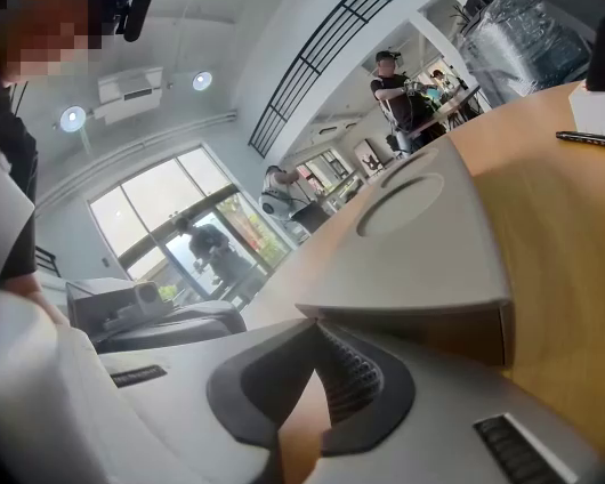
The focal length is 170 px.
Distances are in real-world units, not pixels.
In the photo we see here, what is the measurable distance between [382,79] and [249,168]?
5264mm

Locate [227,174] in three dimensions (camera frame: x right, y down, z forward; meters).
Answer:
(-2.593, -2.277, 5.426)

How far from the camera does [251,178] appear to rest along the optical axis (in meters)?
5.690

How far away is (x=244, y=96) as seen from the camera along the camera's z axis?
15.389 ft

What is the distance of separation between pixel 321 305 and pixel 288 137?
5.880 m

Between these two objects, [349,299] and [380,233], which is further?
[380,233]

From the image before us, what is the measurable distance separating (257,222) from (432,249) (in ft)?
19.503

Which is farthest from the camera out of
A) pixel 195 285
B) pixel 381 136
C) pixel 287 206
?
pixel 381 136

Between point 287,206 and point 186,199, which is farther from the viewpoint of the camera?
point 186,199

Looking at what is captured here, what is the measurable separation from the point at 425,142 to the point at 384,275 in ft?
7.197

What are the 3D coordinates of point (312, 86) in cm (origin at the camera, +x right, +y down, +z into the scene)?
(17.1, -411.0, 352.1)

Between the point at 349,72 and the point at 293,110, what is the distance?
1974mm

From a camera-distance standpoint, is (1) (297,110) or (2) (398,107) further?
(1) (297,110)

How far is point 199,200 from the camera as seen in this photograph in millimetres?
4849

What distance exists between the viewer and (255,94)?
14.732 ft

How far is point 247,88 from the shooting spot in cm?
445.0

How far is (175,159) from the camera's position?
4.640 metres

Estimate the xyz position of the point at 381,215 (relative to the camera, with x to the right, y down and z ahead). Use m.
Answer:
(0.082, -0.027, 0.165)

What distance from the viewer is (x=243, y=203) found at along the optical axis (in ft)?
18.518

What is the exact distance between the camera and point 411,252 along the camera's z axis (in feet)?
0.289

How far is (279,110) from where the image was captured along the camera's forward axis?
450.9cm

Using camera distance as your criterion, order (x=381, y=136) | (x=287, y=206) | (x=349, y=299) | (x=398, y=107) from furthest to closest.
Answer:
(x=381, y=136)
(x=287, y=206)
(x=398, y=107)
(x=349, y=299)

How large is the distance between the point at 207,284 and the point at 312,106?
5612 millimetres
